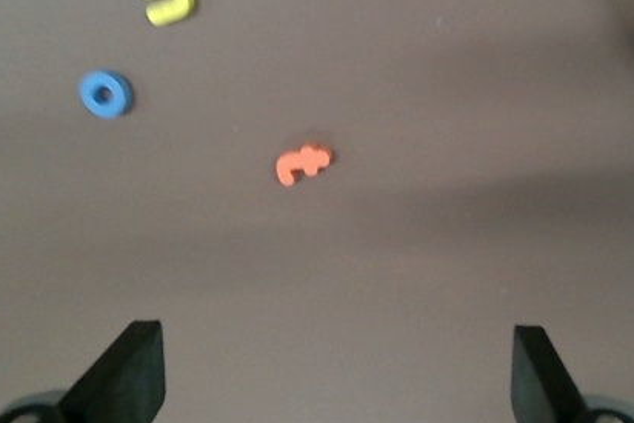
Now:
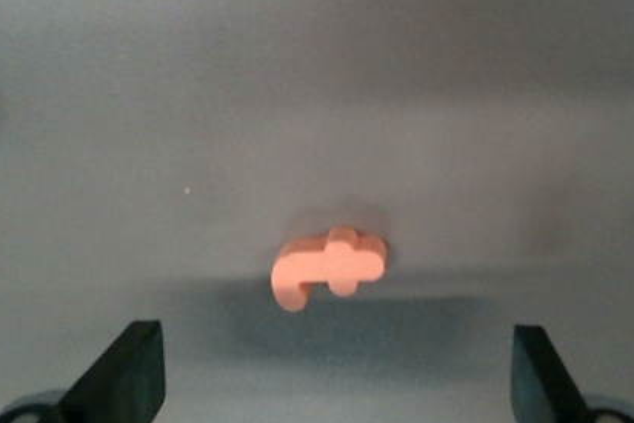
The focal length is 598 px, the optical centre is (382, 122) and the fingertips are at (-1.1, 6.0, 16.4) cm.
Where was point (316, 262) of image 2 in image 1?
[296, 158]
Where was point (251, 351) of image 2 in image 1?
[268, 210]
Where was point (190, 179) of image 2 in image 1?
[236, 123]
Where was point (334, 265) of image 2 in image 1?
[306, 159]
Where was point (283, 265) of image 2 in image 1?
[281, 161]
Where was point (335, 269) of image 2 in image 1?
[306, 161]
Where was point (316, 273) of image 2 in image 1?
[297, 164]
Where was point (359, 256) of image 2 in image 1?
[317, 154]
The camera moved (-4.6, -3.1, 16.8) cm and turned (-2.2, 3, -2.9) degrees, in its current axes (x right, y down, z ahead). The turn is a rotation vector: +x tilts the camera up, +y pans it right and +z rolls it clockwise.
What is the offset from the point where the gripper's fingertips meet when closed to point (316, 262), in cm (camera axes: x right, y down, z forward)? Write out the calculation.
Match in image 1: (296, 158)
Lens distortion: small
With the camera's turn undone = (296, 158) rotated by (2.2, -3, 2.9) degrees = (263, 130)
Disparity in y = 130 - 262 = -132 px
Pixels from centre = 130 - 122 = 8 px
Depth = (focal length × move down - pixels from centre × move ahead) / disparity = (598 × (-3.1) - 8 × 16.8) / (-132) = (-1853.8 - 134.4) / (-132) = -1988.2 / (-132) = 15.1 cm
Right of the camera = (x - centre x) × depth / focal length = (316 - 382) × 15.1 / 598 = -1.7 cm
Down from the camera = (y - centre y) × depth / focal length = (262 - 122) × 15.1 / 598 = 3.5 cm
Offset = (right, down, depth) - fingertips = (-1.7, 3.5, 15.1) - (-1.1, 6.0, 16.4) = (-0.6, -2.5, -1.3) cm
Would the fingertips close on that exact spot? no
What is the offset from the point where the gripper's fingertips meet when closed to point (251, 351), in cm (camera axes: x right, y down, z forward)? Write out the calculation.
Match in image 1: (268, 210)
Lens distortion: small
With the camera's turn undone = (268, 210) rotated by (2.2, -3, 2.9) degrees = (232, 181)
Disparity in y = 181 - 351 = -170 px
Pixels from centre = 181 - 122 = 59 px
Depth = (focal length × move down - pixels from centre × move ahead) / disparity = (598 × (-3.1) - 59 × 16.8) / (-170) = (-1853.8 - 991.2) / (-170) = -2845 / (-170) = 16.7 cm
Right of the camera = (x - centre x) × depth / focal length = (251 - 382) × 16.7 / 598 = -3.7 cm
Down from the camera = (y - centre y) × depth / focal length = (351 - 122) × 16.7 / 598 = 6.4 cm
Offset = (right, down, depth) - fingertips = (-3.7, 6.4, 16.7) - (-1.1, 6.0, 16.4) = (-2.6, 0.4, 0.3) cm
Would the fingertips close on that exact spot? maybe
